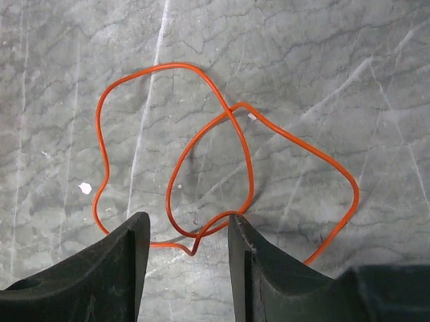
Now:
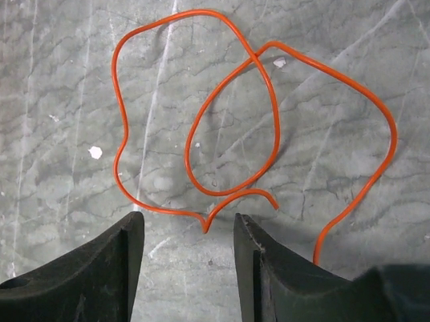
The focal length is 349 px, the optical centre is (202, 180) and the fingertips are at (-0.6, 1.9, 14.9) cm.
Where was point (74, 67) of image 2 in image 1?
[63, 109]
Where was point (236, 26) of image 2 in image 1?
[212, 81]
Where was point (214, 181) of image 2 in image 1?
[196, 220]
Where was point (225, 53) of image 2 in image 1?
[203, 103]
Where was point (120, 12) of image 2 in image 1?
[106, 60]
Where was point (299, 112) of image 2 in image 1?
[272, 161]
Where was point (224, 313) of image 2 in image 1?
out of view
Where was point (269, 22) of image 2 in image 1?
[243, 77]
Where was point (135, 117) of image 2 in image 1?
[122, 158]
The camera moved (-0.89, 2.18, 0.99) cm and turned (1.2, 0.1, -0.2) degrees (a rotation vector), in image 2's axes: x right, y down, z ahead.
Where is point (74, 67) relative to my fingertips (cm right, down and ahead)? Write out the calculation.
In image 1: (63, 109)
Lens distortion: small
With the camera's turn undone = (63, 109) rotated by (-1.2, -0.1, 0.2) degrees = (63, 116)
Parallax in y = 116 - 67 = 49 px
Pixels from centre = 116 - 180 = -64 px
Depth = (focal length * move down - pixels from centre * move ahead) / parallax = (349 * 2.18 - (-64) * 0.99) / 49 = (760.82 - (-63.36)) / 49 = 824.18 / 49 = 16.8 cm
Right of the camera = (x - centre x) * depth / focal length = (74 - 202) * 16.8 / 349 = -6.2 cm
Down from the camera = (y - centre y) * depth / focal length = (67 - 180) * 16.8 / 349 = -5.4 cm
From the fingertips = (right, down, depth) - fingertips = (-6.2, -5.4, 16.8) - (-0.6, 1.9, 14.9) = (-5.6, -7.3, 1.9) cm
Between the fingers? no
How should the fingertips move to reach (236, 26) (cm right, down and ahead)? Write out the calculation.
In image 1: (212, 81)
Lens distortion: small
With the camera's turn undone = (212, 81) rotated by (-1.2, -0.1, 0.2) degrees = (212, 89)
Parallax in y = 89 - 26 = 63 px
Pixels from centre = 89 - 180 = -91 px
Depth = (focal length * move down - pixels from centre * move ahead) / parallax = (349 * 2.18 - (-91) * 0.99) / 63 = (760.82 - (-90.09)) / 63 = 850.91 / 63 = 13.5 cm
Right of the camera = (x - centre x) * depth / focal length = (236 - 202) * 13.5 / 349 = 1.3 cm
Down from the camera = (y - centre y) * depth / focal length = (26 - 180) * 13.5 / 349 = -6.0 cm
From the fingertips = (right, down, depth) - fingertips = (1.3, -6.0, 13.5) - (-0.6, 1.9, 14.9) = (1.9, -7.9, -1.4) cm
Between the fingers? no
